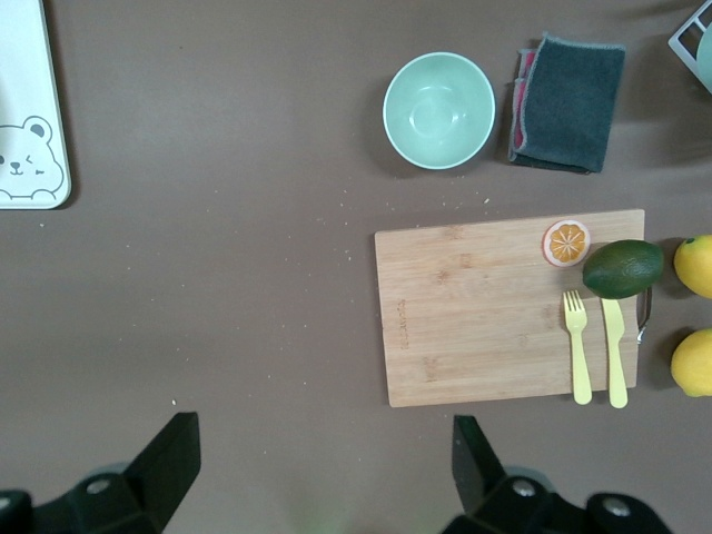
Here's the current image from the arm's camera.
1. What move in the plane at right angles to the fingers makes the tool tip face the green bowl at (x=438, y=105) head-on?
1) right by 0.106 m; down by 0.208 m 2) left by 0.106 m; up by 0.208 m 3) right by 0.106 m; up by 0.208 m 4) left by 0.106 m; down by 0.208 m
3)
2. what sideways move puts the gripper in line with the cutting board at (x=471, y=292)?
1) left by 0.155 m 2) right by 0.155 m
2)
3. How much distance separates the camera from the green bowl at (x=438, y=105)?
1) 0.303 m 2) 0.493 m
2)
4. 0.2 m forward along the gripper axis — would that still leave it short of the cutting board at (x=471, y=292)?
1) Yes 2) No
1)
